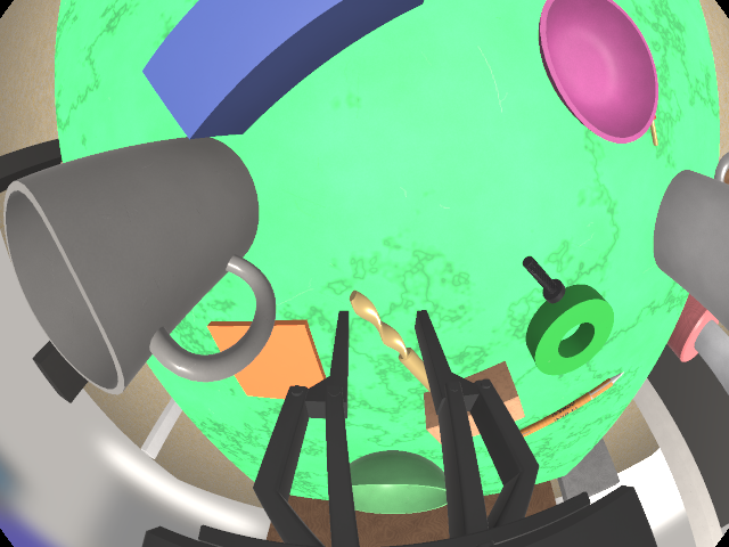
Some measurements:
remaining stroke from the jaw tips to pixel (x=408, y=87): 14 millimetres
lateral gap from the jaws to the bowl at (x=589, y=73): right by 111 millimetres
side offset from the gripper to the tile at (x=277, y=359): left by 75 millimetres
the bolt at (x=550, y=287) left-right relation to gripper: right
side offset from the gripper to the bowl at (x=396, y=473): right by 18 millimetres
